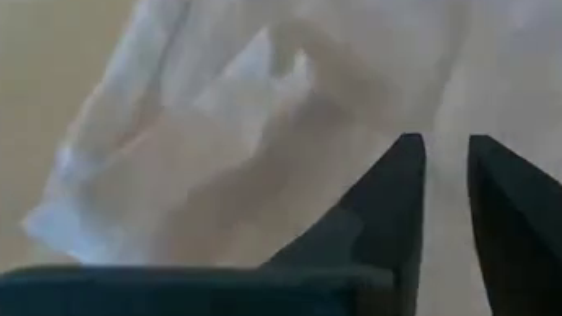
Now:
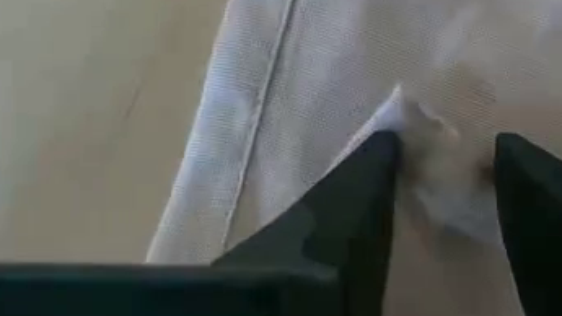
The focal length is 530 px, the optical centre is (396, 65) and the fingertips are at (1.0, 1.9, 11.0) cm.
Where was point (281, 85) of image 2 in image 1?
[187, 23]
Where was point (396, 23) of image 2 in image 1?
out of view
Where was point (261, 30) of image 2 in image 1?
out of view
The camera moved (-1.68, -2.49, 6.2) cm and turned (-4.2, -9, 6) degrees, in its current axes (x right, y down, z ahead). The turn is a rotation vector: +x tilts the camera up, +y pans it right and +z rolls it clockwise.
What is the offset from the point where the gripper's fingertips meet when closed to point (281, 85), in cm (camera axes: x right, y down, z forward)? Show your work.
Same point in image 1: (187, 23)
Lens distortion: small
Without the rotation = (187, 23) rotated by (4.2, 9, -6) degrees = (272, 4)
Shift in y = 4 - 85 = -81 px
Pixels from centre = 4 - 65 = -61 px
Depth = (focal length * move down - pixels from centre * move ahead) / shift = (530 * (-2.49) - (-61) * 6.2) / (-81) = (-1319.7 - (-378.2)) / (-81) = -941.5 / (-81) = 11.6 cm
Right of the camera = (x - centre x) * depth / focal length = (281 - 396) * 11.6 / 530 = -2.5 cm
Down from the camera = (y - centre y) * depth / focal length = (85 - 65) * 11.6 / 530 = 0.4 cm
Offset = (right, down, depth) - fingertips = (-2.5, 0.4, 11.6) - (1.0, 1.9, 11.0) = (-3.5, -1.5, 0.6) cm
Between the fingers? maybe
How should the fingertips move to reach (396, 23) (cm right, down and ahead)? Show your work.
Same point in image 1: out of view, so can't triangulate
Estimated depth: about 11.4 cm
Right of the camera = (x - centre x) * depth / focal length = (396 - 396) * 11.4 / 530 = 0.0 cm
Down from the camera = (y - centre y) * depth / focal length = (23 - 65) * 11.4 / 530 = -0.9 cm
Offset = (right, down, depth) - fingertips = (0.0, -0.9, 11.4) - (1.0, 1.9, 11.0) = (-1.0, -2.8, 0.4) cm
Between the fingers? no
